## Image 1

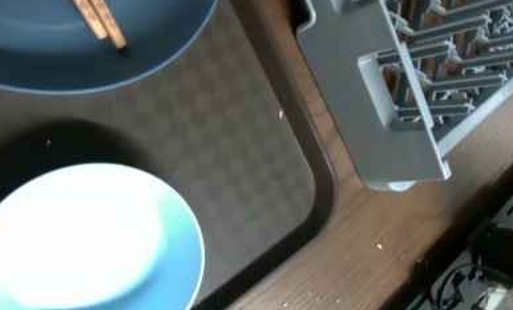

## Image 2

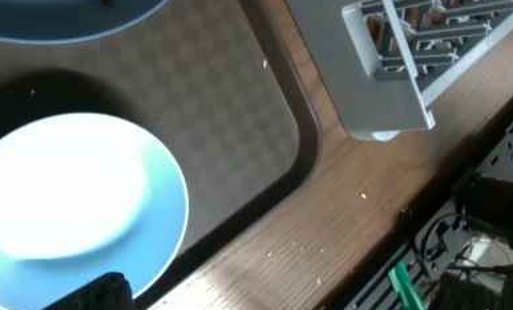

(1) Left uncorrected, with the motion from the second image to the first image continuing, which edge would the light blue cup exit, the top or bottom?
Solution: Bottom.
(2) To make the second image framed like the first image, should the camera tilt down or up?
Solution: Up.
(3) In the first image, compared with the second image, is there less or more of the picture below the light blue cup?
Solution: Less.
